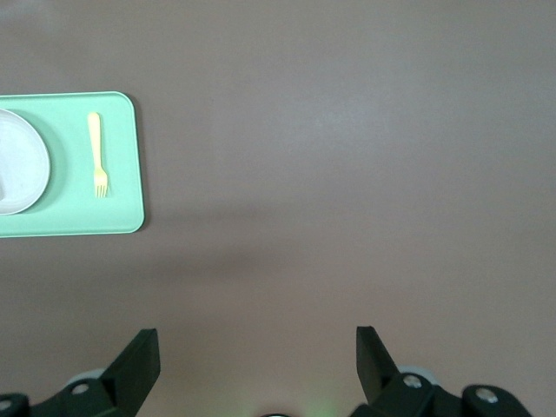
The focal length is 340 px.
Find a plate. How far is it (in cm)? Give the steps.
Pixel: (22, 174)
Opposite edges: (25, 120), (25, 209)
Size in pixels = 209 − 120 = 89 px
Actual size ≈ 17.0 cm
Distance = focal length × actual size ÷ size in pixels = 340 × 17.0 ÷ 89 = 64.9 cm
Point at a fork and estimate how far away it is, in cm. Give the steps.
Pixel: (97, 154)
Opposite edges: (94, 112), (102, 196)
Size in pixels = √((102 − 94)² + (196 − 112)²) = 84 px
Actual size ≈ 15.9 cm
Distance = focal length × actual size ÷ size in pixels = 340 × 15.9 ÷ 84 = 64.4 cm
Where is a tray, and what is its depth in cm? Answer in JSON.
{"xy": [122, 174], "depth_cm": 64.1}
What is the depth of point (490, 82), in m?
0.610
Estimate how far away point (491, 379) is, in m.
0.706
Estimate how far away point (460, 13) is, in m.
0.592
